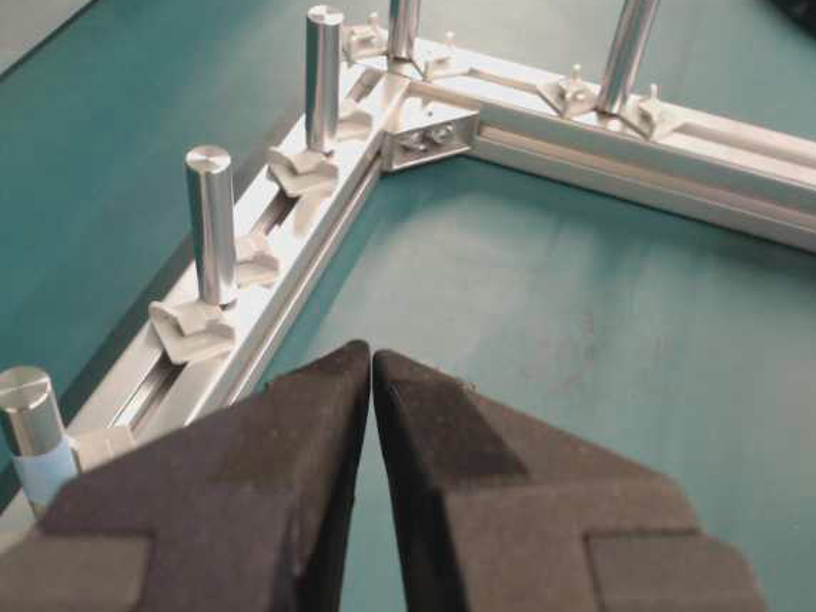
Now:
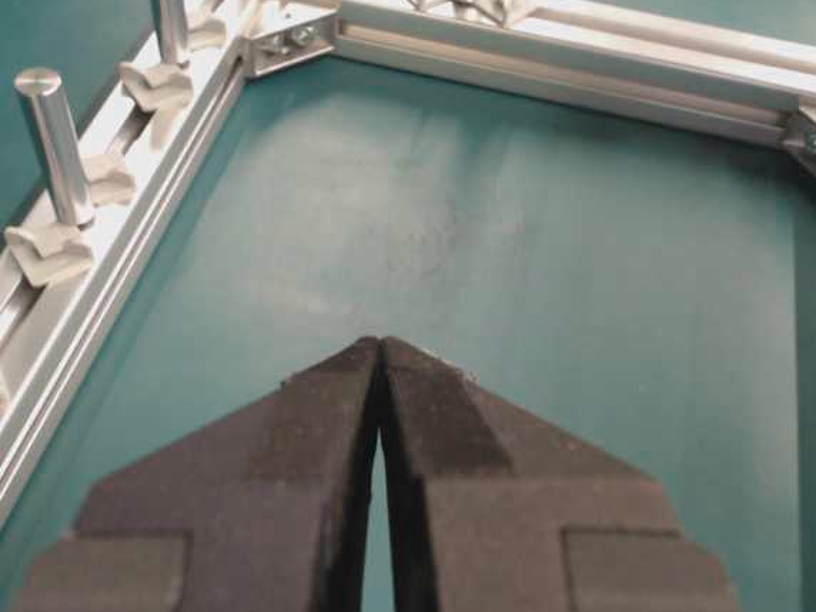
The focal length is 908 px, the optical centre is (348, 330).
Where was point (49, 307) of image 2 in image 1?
[186, 386]
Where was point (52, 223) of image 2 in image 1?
[194, 301]
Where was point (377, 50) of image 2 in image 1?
[514, 154]
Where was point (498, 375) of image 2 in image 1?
hidden
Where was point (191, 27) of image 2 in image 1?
[341, 118]
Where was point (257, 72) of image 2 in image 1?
[394, 166]
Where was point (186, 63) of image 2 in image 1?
[331, 152]
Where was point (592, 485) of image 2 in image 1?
on the gripper
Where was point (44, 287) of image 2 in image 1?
[184, 365]
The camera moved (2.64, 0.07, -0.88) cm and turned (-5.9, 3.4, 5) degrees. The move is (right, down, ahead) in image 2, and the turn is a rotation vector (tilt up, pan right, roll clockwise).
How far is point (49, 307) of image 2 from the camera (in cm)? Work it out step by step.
Same point in image 1: (186, 386)
Lens distortion: small
Without the rotation = (186, 386) rotated by (5.9, -3.4, -5) degrees = (132, 309)
Shift in x = 132 - 49 = 83 px
Pixels from centre = 132 - 348 = -216 px
Depth = (focal length * move right - pixels from centre * move ahead) / shift = (908 * 2.64 - (-216) * (-0.88)) / 83 = (2397.12 - 190.08) / 83 = 2207.04 / 83 = 26.6 cm
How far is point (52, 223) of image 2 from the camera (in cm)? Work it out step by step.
Same point in image 1: (194, 301)
Lens distortion: small
Without the rotation = (194, 301) rotated by (5.9, -3.4, -5) degrees = (130, 222)
Shift in x = 130 - 52 = 78 px
Pixels from centre = 130 - 348 = -218 px
Depth = (focal length * move right - pixels from centre * move ahead) / shift = (908 * 2.64 - (-218) * (-0.88)) / 78 = (2397.12 - 191.84) / 78 = 2205.28 / 78 = 28.3 cm
